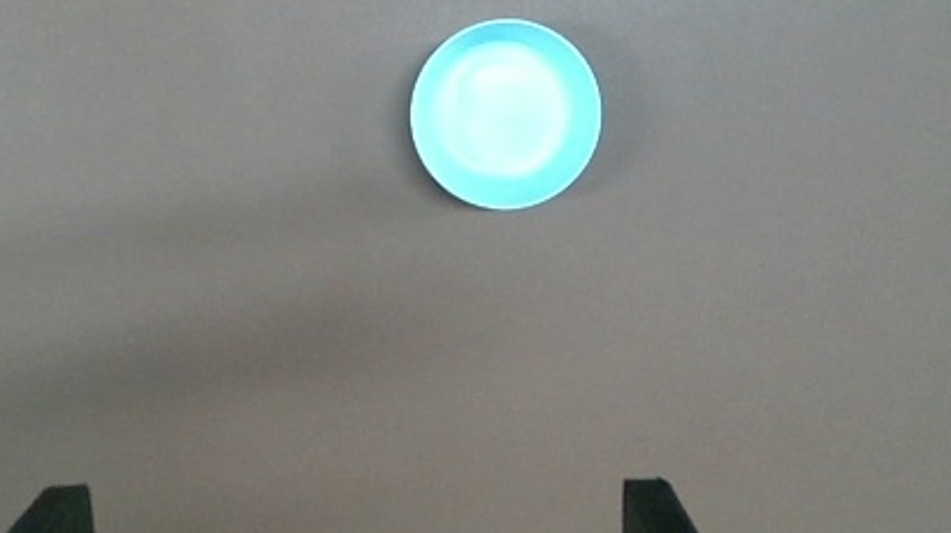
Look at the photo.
How far must I push the gripper forward so the fingertips line up with the blue bowl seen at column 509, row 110?
Answer: 43.4 cm
What side-to-side motion aligns the claw with the blue bowl?
Answer: right by 7.4 cm
